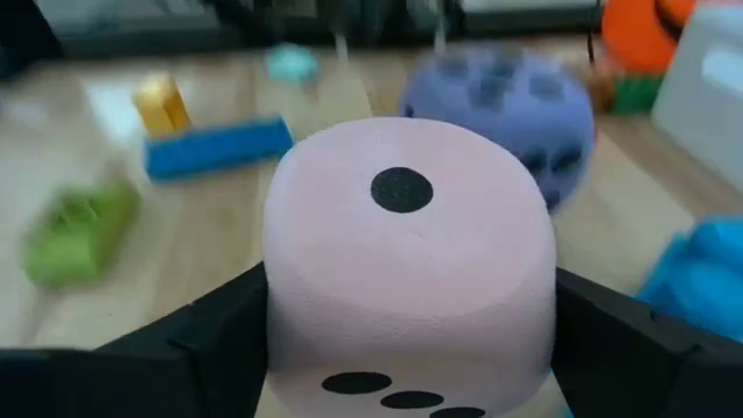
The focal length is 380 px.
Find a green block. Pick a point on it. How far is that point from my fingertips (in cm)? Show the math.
Where the fingertips would meet: pixel (408, 275), depth ≈ 10.9 cm
Green block: pixel (73, 243), depth ≈ 18.5 cm
Ahead = object depth - fingertip depth = 18.5 - 10.9 = 7.6 cm
Right of the fingertips ≈ -15.8 cm
Down from the fingertips ≈ -0.2 cm
Total distance = √(ahead² + right² + down²) = √(7.6² + (-15.8)² + (-0.2)²) = 17.5 cm
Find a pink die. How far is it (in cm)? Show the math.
Position in the image: (409, 239)
Opposite edges: (266, 267), (554, 267)
Size in pixels = 554 - 266 = 288 px
Real size ≈ 6.4 cm
Depth = focal length × real size / size in pixels = 380 × 6.4 / 288 = 8.4 cm
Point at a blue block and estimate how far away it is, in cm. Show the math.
Position in the image: (207, 150)
Opposite edges: (145, 163), (289, 133)
Size in pixels = √((289 - 145)² + (163 - 133)²) = 147 px
Real size ≈ 9.6 cm
Depth = focal length × real size / size in pixels = 380 × 9.6 / 147 = 24.8 cm
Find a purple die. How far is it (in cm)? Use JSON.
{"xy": [493, 88], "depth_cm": 16.5}
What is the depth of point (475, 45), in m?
0.424
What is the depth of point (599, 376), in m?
0.075
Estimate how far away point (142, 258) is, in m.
0.205
